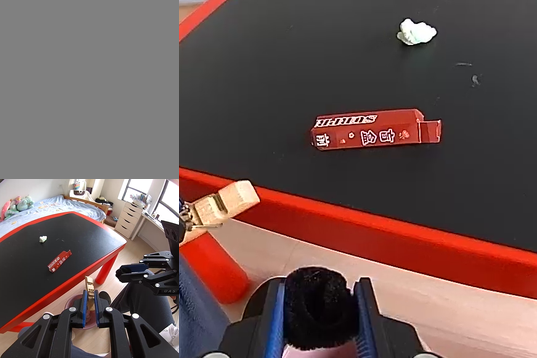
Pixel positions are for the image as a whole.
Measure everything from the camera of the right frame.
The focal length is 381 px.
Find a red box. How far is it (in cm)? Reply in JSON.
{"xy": [372, 132], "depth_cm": 27.4}
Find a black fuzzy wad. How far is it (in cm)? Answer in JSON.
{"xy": [319, 302], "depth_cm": 11.6}
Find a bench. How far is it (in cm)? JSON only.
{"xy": [532, 193], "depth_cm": 22.4}
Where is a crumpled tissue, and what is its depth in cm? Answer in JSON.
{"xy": [416, 31], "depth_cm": 33.8}
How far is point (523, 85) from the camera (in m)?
0.29
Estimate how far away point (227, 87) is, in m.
0.37
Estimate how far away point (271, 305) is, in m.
0.10
